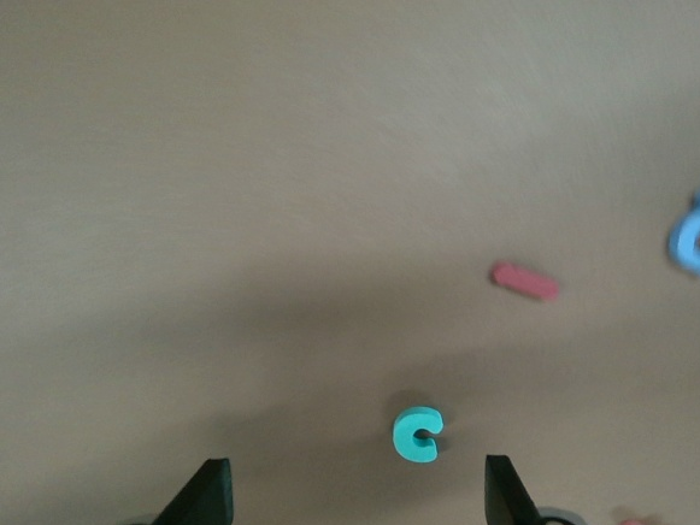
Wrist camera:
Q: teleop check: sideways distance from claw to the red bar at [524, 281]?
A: From here, 2.7 in right.
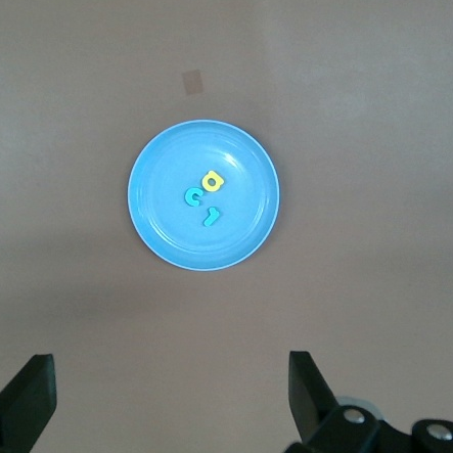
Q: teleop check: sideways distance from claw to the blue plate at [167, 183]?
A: From here, 1.3 in left.
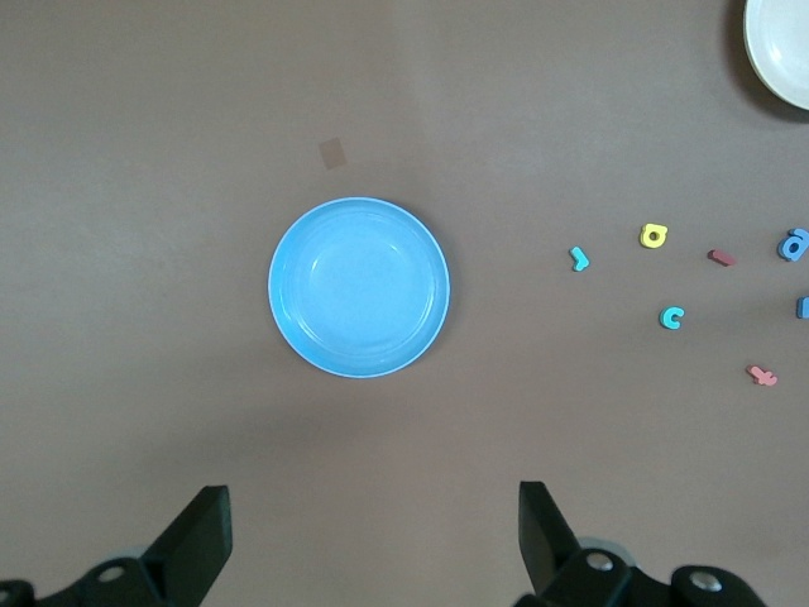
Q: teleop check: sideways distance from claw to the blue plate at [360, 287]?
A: From here, 1.7 in left.
